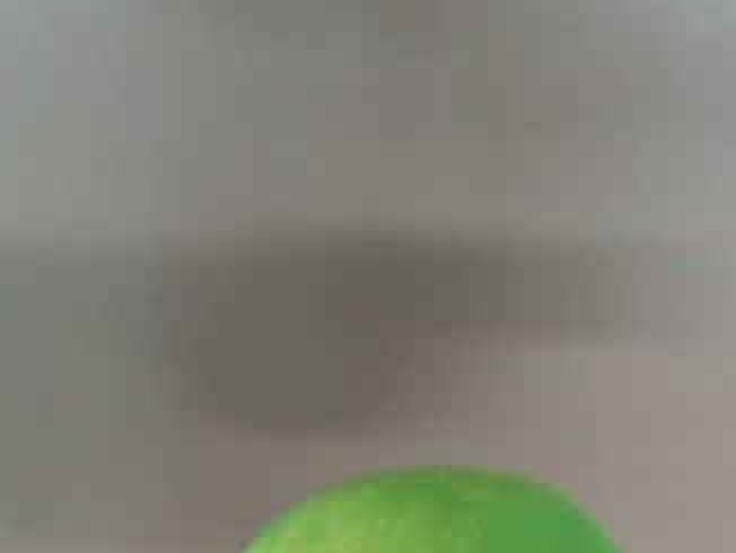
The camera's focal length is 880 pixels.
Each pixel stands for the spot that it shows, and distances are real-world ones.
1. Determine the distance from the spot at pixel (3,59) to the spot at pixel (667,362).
Around 24.8 centimetres.
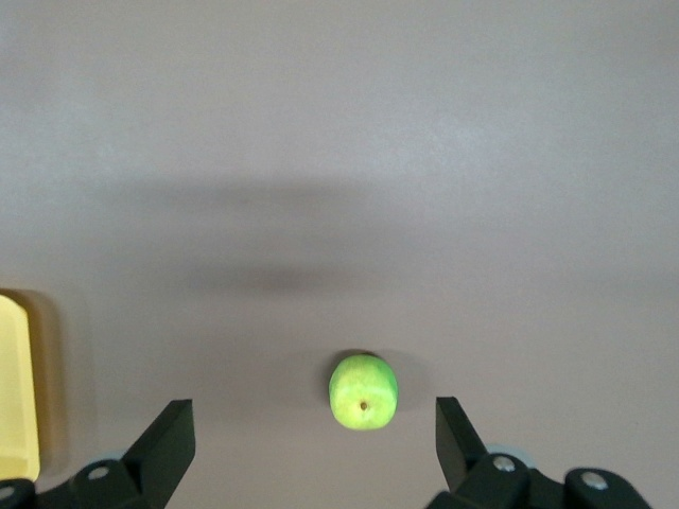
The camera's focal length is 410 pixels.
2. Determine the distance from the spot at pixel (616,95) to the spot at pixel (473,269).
Around 23.5 centimetres.
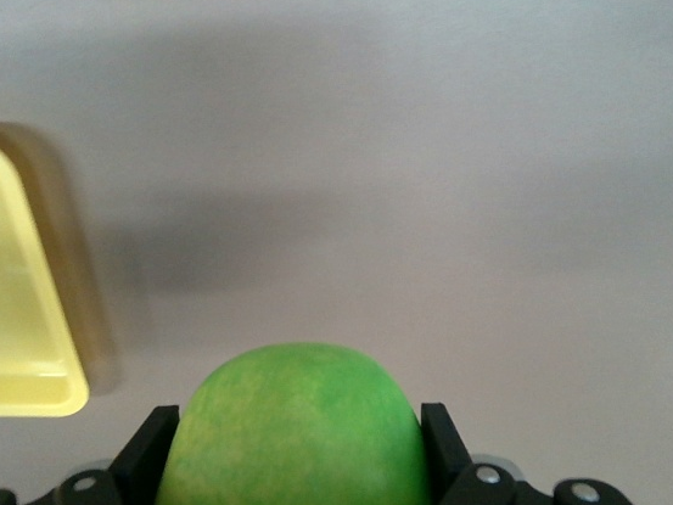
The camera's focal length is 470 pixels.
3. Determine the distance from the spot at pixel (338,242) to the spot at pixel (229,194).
Around 9.2 centimetres.
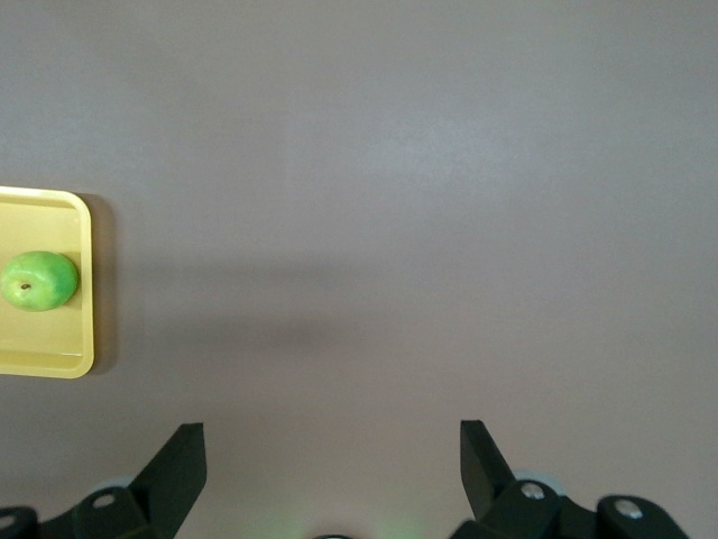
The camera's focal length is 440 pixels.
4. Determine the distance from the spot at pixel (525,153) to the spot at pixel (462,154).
Around 8.5 centimetres.
